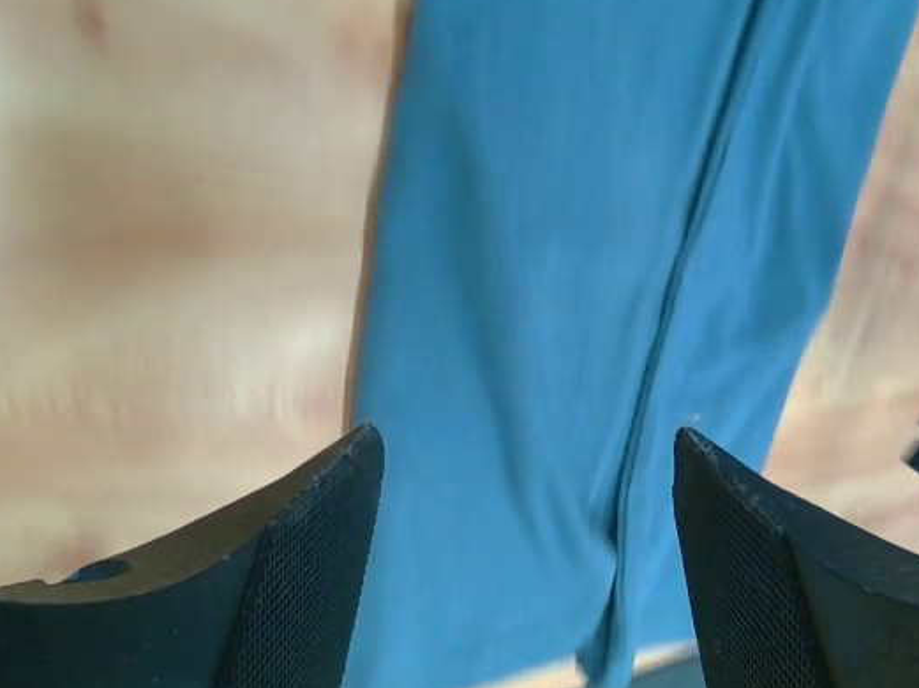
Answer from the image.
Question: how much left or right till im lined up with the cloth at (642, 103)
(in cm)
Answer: right: 4.0 cm

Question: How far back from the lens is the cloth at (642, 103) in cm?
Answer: 24.3 cm

